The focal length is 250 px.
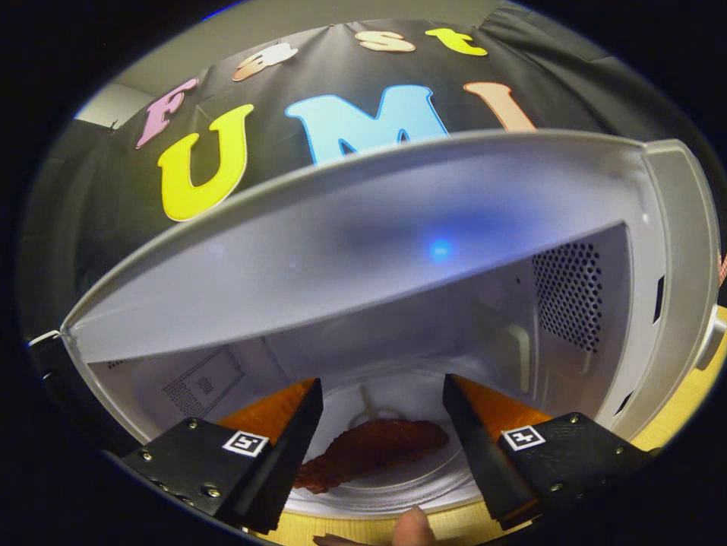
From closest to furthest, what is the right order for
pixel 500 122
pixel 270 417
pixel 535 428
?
pixel 535 428 < pixel 270 417 < pixel 500 122

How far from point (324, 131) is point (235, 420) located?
0.517m

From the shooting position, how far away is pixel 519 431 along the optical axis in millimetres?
62

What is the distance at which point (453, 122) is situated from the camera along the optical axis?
402 mm

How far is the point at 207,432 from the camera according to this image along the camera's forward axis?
65mm

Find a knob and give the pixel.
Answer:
(712, 341)

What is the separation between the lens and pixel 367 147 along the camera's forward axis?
1.349ft

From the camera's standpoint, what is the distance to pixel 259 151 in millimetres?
424

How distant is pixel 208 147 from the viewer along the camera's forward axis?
0.431 meters

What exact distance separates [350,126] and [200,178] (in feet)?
1.140

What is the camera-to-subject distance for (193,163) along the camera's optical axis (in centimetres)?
43.2

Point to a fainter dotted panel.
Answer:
[204, 383]

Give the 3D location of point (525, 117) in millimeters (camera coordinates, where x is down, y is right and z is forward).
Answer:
(-442, 376, 386)

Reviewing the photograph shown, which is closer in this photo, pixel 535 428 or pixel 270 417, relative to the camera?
pixel 535 428

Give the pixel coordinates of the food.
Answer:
[374, 452]

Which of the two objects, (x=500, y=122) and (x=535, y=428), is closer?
(x=535, y=428)

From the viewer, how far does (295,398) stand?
0.120 metres

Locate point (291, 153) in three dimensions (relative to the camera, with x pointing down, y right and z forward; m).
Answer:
(-0.268, -0.145, 0.421)

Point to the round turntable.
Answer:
(390, 493)

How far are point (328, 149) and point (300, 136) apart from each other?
7.7 centimetres

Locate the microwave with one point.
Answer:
(374,249)

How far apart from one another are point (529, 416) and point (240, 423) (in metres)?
0.135

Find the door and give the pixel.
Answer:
(52, 363)
